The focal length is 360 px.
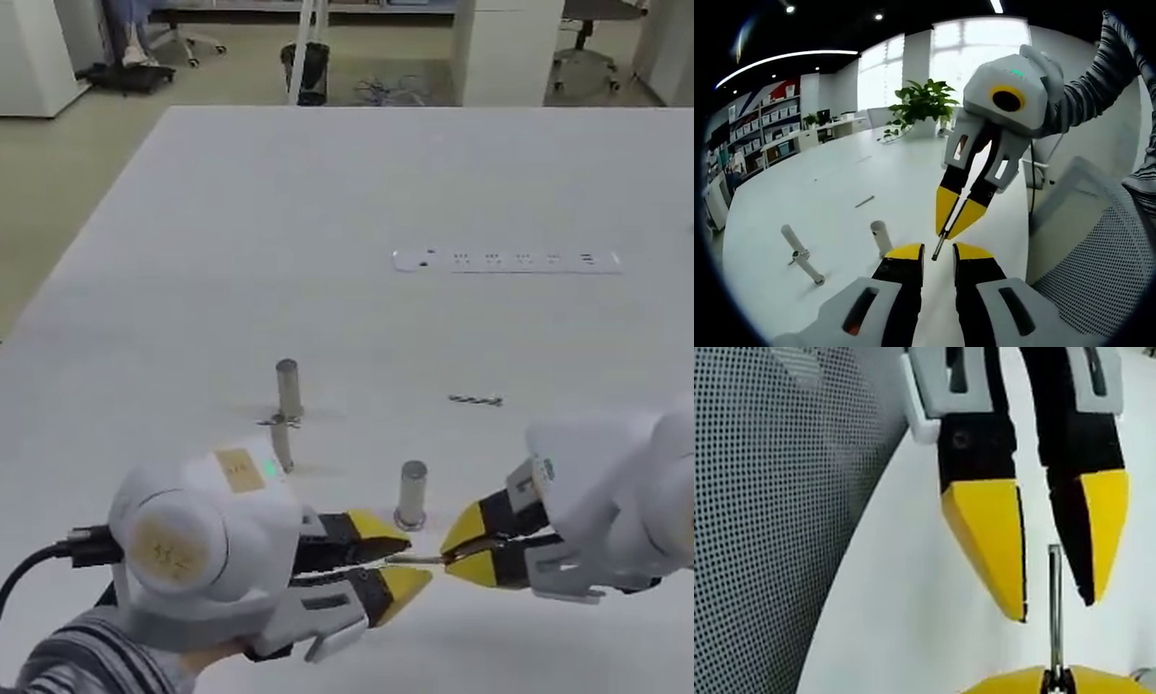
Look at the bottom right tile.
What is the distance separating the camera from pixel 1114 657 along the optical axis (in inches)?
7.25

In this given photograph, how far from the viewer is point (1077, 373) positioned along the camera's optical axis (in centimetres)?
11.6

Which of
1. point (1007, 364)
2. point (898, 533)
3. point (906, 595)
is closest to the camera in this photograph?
point (906, 595)

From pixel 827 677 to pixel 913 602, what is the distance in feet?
0.224

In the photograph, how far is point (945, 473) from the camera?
110mm

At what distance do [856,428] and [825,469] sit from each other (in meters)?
0.041

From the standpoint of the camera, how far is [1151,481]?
0.862ft

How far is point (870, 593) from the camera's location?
214 mm

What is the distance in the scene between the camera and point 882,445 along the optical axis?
29.4 centimetres

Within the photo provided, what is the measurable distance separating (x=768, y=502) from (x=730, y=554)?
0.040 m

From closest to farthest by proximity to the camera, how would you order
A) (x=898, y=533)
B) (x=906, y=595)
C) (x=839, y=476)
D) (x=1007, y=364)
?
(x=906, y=595) → (x=898, y=533) → (x=839, y=476) → (x=1007, y=364)

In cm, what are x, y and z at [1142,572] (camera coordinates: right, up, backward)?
(14.7, -3.8, -21.5)

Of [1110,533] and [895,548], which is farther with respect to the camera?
[895,548]

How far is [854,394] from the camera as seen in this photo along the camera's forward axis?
0.259 metres

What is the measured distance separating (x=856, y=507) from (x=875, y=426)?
0.064 m

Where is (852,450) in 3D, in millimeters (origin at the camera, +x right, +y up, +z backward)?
(-56, 51, -268)

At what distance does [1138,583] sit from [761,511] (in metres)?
0.245

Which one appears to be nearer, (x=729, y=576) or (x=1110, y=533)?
(x=1110, y=533)

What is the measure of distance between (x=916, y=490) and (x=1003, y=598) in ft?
0.519

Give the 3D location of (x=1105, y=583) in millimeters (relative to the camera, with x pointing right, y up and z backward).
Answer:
(60, -22, -111)

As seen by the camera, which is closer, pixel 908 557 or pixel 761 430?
pixel 761 430

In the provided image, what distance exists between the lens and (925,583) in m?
0.217

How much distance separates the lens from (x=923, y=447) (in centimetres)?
28.1
